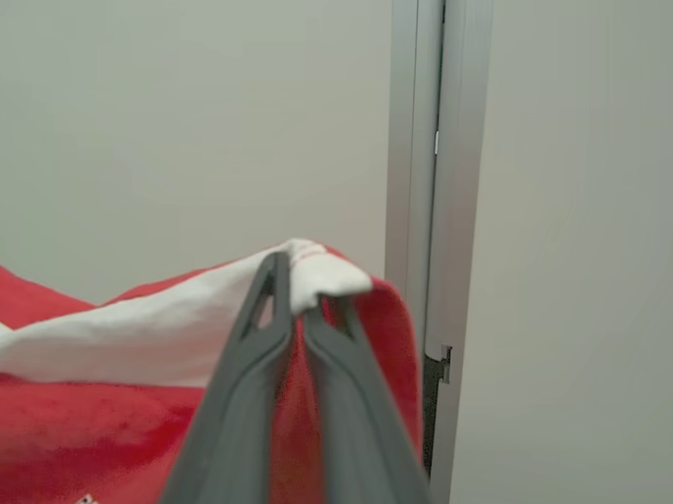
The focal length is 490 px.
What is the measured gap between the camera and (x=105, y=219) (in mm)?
500

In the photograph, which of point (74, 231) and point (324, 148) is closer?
point (324, 148)

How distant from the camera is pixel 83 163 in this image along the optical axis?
49.3 cm

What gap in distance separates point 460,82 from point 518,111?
4.8cm

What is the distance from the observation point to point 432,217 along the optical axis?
40.1cm

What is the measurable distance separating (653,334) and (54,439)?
39.1 centimetres

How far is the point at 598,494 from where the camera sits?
1.341ft

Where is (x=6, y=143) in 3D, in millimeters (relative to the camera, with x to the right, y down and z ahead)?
(-376, -124, 520)

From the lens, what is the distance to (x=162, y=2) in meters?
0.429

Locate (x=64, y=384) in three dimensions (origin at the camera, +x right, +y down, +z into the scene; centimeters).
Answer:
(-8.6, 4.2, 14.8)

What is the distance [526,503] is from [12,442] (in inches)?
16.48

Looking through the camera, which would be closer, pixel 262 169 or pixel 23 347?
pixel 23 347

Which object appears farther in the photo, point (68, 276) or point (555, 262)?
point (68, 276)

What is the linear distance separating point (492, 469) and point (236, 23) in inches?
17.64

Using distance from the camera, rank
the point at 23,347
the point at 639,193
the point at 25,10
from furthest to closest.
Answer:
the point at 25,10 → the point at 639,193 → the point at 23,347

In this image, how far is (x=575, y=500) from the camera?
41.5 cm

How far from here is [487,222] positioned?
1.267 feet

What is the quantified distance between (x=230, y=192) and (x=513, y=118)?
24.9cm

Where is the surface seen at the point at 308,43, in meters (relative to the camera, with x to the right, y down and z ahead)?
(-0.023, -0.175, 0.400)

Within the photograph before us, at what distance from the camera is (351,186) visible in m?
0.413

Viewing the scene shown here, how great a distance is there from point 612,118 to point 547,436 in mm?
254

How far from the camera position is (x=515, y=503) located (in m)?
0.432

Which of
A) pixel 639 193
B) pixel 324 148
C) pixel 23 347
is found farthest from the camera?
pixel 324 148
